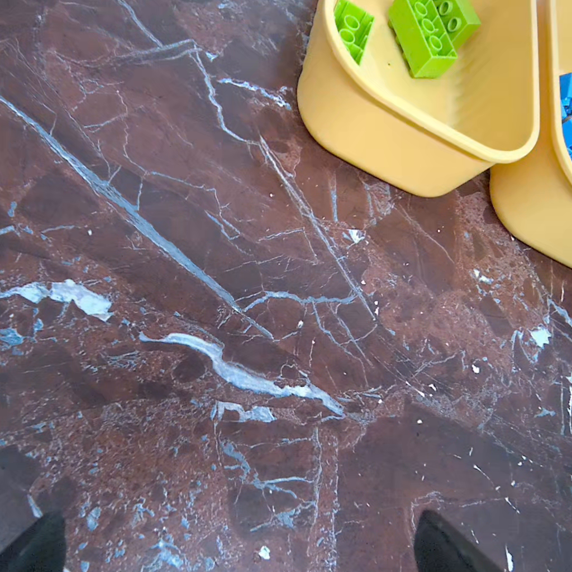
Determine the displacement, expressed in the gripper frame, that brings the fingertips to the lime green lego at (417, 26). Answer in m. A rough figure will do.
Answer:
right by 0.15 meters; up by 0.15 meters; forward by 0.31 meters
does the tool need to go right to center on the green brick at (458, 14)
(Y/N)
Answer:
Y
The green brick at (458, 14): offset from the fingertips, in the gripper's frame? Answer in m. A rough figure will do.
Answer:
right by 0.19 meters; up by 0.16 meters; forward by 0.33 meters
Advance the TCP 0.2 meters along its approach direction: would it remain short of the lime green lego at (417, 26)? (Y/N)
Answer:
Y
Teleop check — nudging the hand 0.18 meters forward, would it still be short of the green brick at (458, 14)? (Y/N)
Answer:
Y
